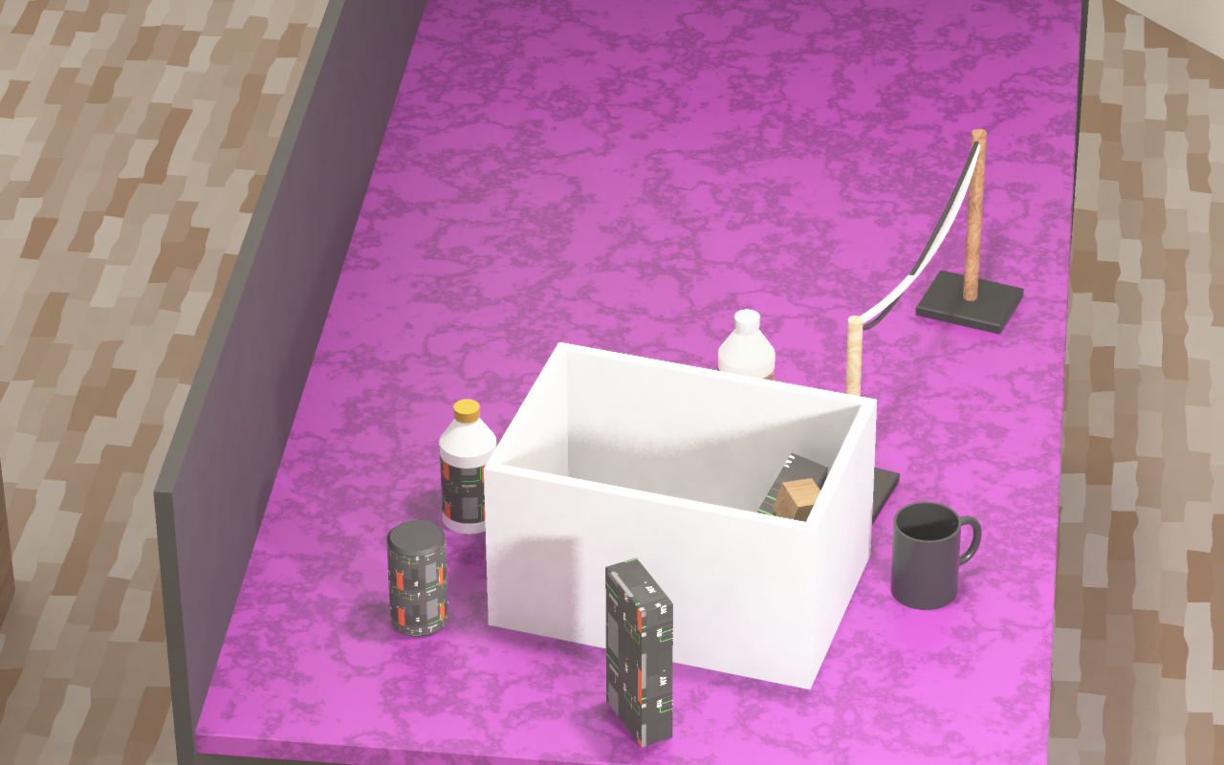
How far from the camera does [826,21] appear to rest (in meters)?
5.66

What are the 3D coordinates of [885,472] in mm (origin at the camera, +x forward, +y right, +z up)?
(4745, 326, -108)

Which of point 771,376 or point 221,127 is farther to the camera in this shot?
point 221,127

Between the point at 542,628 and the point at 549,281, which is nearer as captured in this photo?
the point at 542,628

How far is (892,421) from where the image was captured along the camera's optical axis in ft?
15.94

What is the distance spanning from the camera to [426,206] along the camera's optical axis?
5.26m

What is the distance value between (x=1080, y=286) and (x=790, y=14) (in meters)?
1.12

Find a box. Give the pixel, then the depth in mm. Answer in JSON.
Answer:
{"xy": [639, 651], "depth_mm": 4286}

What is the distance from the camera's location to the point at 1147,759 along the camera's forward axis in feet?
18.40

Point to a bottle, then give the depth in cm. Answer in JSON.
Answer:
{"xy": [465, 469], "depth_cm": 462.1}

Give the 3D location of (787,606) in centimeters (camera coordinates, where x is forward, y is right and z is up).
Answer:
(438.2, 19.3, -24.7)

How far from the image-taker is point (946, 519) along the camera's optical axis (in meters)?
4.56

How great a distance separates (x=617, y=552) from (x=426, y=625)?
250 mm

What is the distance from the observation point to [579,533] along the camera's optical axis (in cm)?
441.7

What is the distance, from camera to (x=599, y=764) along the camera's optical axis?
4338 millimetres

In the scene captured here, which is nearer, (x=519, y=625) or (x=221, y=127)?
(x=519, y=625)

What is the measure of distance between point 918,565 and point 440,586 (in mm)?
542

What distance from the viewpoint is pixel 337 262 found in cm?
509.8

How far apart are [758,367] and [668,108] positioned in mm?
812
